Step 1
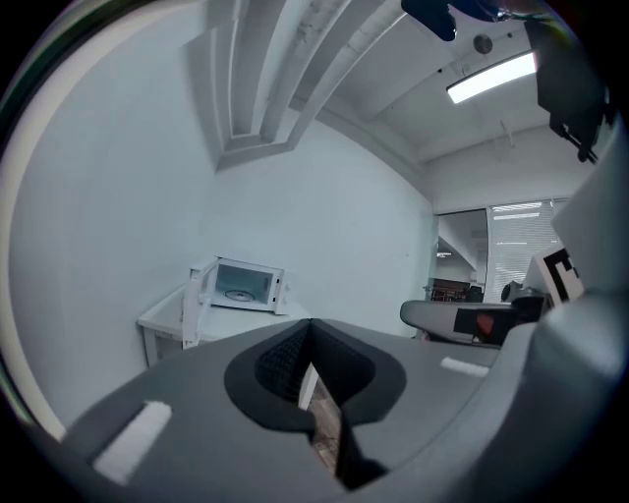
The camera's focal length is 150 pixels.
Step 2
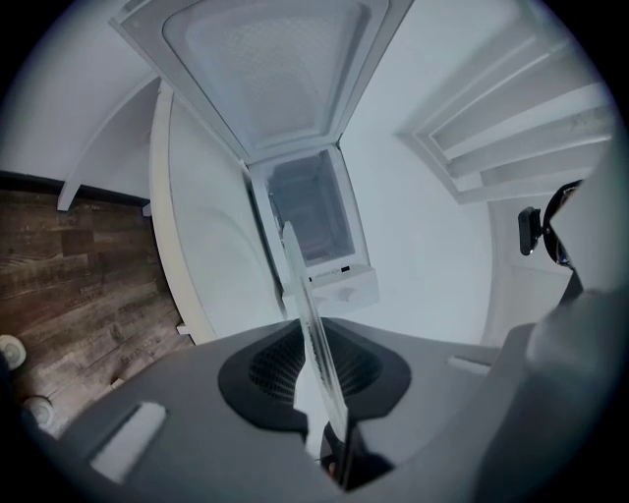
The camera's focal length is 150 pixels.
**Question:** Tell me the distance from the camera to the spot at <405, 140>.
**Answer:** approx. 68.6 cm

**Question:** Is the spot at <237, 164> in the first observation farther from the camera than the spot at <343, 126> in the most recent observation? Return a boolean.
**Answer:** true

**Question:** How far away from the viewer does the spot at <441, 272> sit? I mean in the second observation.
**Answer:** approx. 75.5 cm

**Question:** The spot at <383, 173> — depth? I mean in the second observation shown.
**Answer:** approx. 68.7 cm

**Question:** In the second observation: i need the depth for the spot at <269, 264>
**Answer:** approx. 37.5 cm

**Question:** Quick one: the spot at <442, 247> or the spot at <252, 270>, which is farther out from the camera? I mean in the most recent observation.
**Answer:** the spot at <442, 247>

